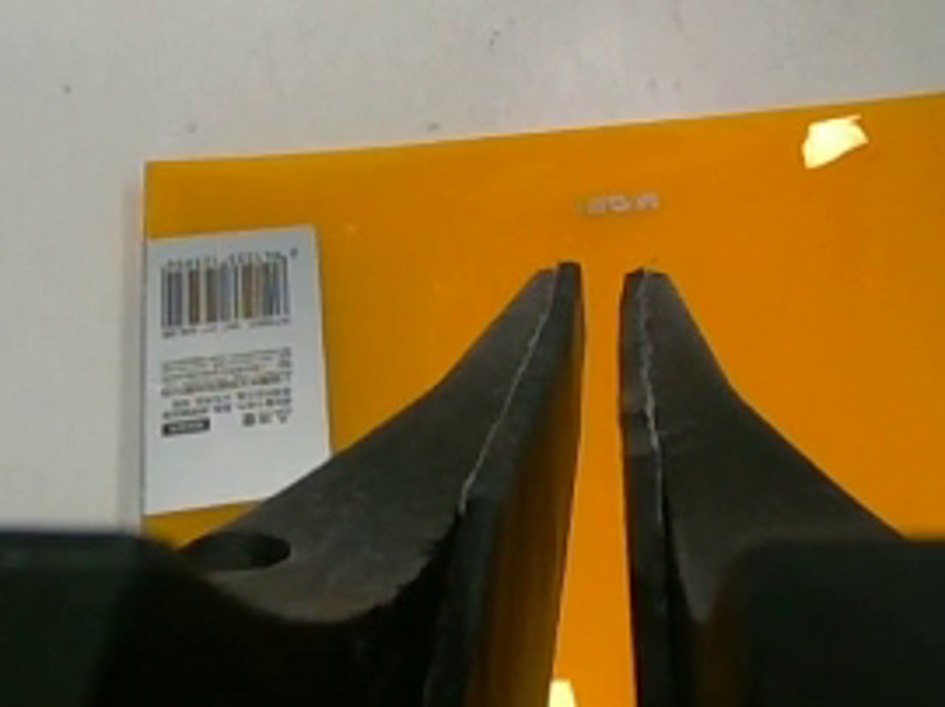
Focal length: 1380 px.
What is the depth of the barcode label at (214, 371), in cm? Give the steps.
Actual size: about 4.3 cm
Endpoints: (145, 375), (323, 365)
Size in pixels = sqrt((323 - 145)^2 + (375 - 365)^2) = 178 px
Depth = focal length * actual size / size in pixels = 1380 * 4.3 / 178 = 33.3 cm
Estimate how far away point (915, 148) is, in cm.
38.7
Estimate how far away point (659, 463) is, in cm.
9.3
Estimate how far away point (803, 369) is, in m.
0.35
